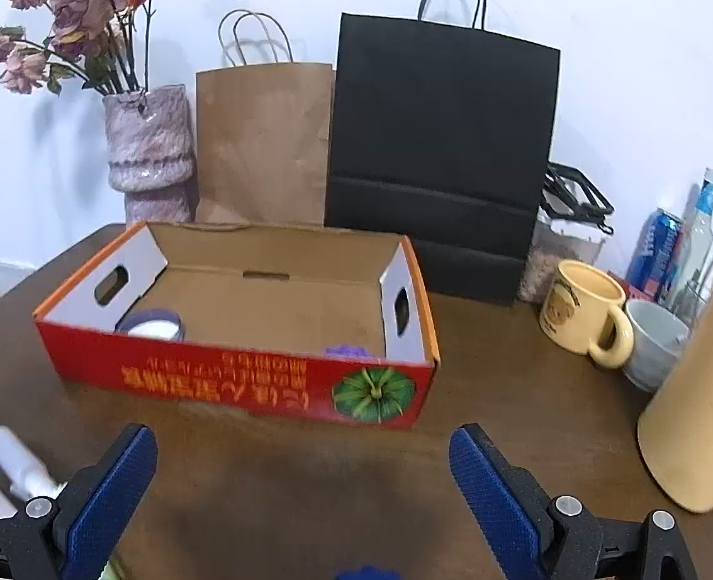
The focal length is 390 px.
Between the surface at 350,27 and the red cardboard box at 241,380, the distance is 0.373 metres.
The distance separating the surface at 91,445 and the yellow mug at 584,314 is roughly 0.482 metres.
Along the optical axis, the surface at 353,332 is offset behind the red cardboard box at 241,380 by 0.128 metres.
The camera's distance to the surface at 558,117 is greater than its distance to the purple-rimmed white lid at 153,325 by 0.100 metres.
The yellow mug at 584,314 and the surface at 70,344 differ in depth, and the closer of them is the surface at 70,344.
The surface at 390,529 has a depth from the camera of 0.208 metres.
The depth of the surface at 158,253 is 0.439 metres.
